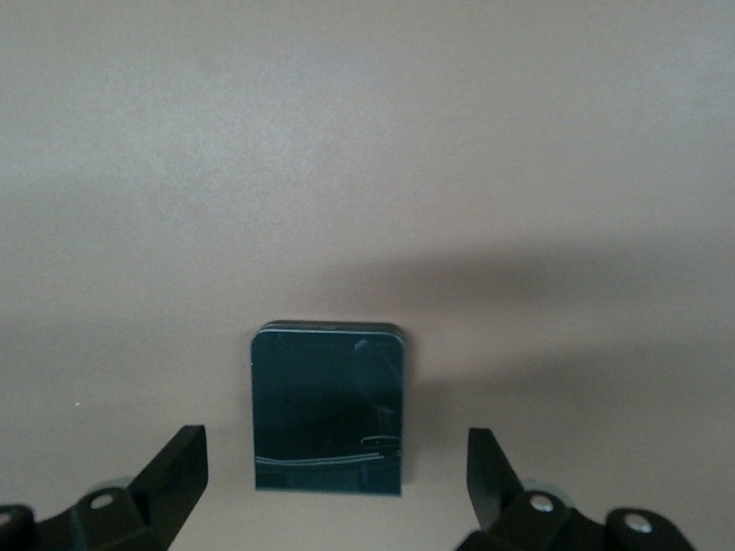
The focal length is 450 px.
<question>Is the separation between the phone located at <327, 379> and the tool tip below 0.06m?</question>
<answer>yes</answer>
